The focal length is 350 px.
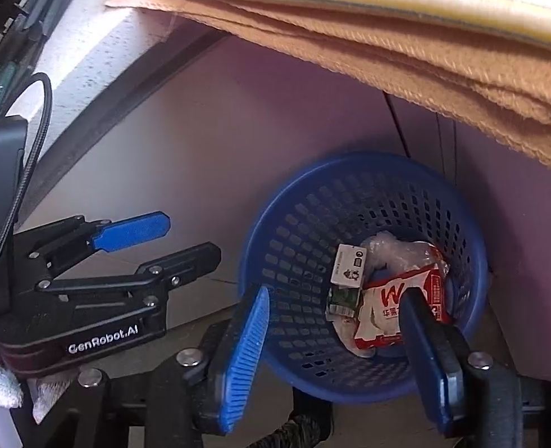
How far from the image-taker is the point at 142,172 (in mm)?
304

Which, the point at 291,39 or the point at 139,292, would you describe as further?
the point at 139,292

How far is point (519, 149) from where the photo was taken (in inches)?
2.65

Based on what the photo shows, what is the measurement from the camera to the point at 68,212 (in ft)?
1.054

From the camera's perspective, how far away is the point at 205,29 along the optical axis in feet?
0.637

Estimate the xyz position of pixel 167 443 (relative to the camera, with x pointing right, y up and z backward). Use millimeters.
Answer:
(-23, -43, -56)

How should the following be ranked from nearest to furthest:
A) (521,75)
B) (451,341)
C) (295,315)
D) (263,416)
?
(521,75) → (451,341) → (295,315) → (263,416)

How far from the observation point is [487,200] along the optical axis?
0.276 meters

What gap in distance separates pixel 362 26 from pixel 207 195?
304 millimetres

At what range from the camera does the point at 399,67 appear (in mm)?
89

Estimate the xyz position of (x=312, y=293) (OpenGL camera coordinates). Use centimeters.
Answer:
(4.5, -8.8, -43.5)

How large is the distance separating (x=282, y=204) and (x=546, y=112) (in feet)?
1.034

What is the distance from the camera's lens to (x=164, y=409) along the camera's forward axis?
6.6 cm

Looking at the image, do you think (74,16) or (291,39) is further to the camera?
(74,16)

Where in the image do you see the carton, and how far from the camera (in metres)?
(349, 268), 0.436 metres

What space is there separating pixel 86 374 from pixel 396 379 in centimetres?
28.1

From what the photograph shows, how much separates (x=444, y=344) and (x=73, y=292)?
0.148 metres

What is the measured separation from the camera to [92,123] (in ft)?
0.765
